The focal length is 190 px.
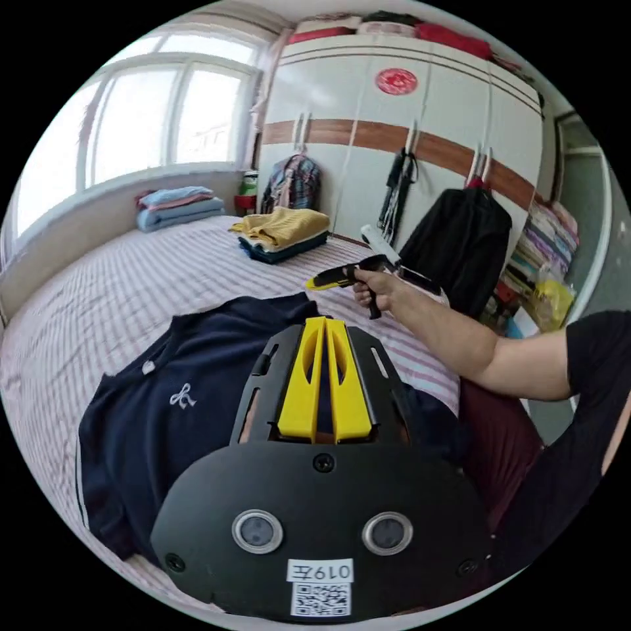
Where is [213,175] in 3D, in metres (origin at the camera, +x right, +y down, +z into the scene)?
(-0.935, -1.288, 1.173)

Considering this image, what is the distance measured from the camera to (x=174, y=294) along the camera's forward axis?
1.234ft

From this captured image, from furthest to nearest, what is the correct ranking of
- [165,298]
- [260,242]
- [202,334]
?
[260,242], [165,298], [202,334]

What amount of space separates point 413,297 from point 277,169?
148.3cm

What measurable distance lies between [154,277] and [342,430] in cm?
63.7

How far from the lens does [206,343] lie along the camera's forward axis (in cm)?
28.6

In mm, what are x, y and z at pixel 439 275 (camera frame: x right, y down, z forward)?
(761, -292, 1011)

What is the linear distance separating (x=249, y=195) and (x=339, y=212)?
3.160 ft

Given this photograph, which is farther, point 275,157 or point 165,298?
point 275,157

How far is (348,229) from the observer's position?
1.279m

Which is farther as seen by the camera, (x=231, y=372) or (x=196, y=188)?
(x=196, y=188)

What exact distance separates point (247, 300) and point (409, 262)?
1.108 meters

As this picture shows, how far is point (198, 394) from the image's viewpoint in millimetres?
217

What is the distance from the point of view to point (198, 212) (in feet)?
2.941

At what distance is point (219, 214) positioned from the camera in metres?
1.027

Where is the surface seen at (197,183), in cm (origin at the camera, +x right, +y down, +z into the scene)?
(-102.2, -115.5, 109.9)

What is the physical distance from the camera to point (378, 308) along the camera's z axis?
34.4 cm

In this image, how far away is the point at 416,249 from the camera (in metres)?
1.025

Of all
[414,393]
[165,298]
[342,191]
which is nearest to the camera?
[414,393]

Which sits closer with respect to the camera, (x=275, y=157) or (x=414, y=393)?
(x=414, y=393)

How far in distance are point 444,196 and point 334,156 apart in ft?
2.592

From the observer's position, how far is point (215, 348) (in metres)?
0.281

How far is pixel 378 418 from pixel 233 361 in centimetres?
25.9
